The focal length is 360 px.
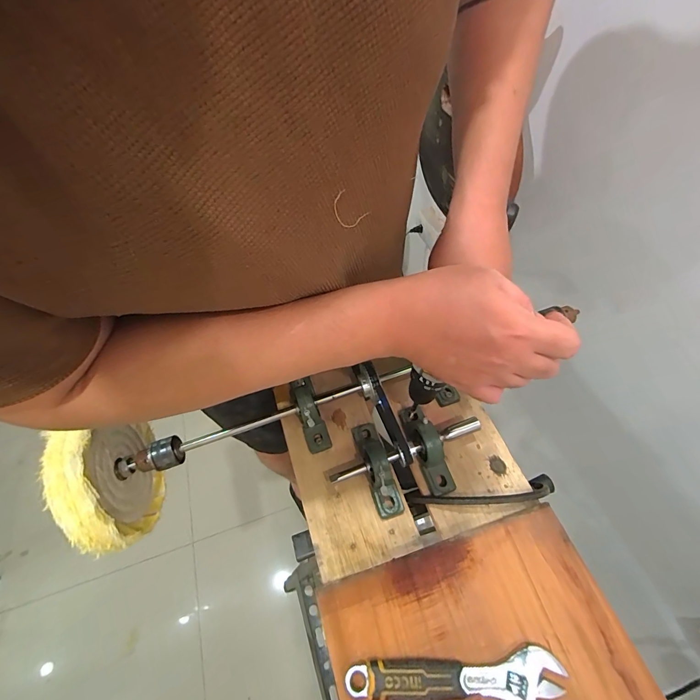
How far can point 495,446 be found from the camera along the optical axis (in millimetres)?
498

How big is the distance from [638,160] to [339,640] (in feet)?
2.275

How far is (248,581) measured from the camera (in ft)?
3.647

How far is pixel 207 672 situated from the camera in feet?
3.201

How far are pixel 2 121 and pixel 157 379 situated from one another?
0.171 m

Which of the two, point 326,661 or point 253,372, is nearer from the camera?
point 253,372

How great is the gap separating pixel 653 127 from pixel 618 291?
22.3 cm

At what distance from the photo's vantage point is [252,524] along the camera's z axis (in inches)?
46.83

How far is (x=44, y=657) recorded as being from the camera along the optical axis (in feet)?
3.690

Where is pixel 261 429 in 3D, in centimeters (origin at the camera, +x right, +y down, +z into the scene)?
(-16.2, 14.5, 65.9)

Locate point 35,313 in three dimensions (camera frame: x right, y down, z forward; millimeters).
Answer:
(-171, -20, 196)

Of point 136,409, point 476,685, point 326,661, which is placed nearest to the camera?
point 136,409

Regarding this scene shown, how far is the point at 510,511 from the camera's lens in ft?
1.495

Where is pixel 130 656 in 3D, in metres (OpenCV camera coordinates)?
(-0.641, 0.893, 1.051)

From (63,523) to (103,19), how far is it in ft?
1.551

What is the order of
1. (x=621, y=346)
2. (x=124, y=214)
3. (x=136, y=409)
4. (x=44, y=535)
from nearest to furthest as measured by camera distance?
1. (x=124, y=214)
2. (x=136, y=409)
3. (x=621, y=346)
4. (x=44, y=535)

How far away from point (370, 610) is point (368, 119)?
0.449m

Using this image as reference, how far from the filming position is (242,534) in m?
1.168

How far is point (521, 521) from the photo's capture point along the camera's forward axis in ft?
1.375

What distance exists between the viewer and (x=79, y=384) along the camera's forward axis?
0.253m

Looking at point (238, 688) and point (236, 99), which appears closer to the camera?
point (236, 99)

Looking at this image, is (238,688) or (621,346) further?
(238,688)

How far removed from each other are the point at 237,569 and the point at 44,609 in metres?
0.691
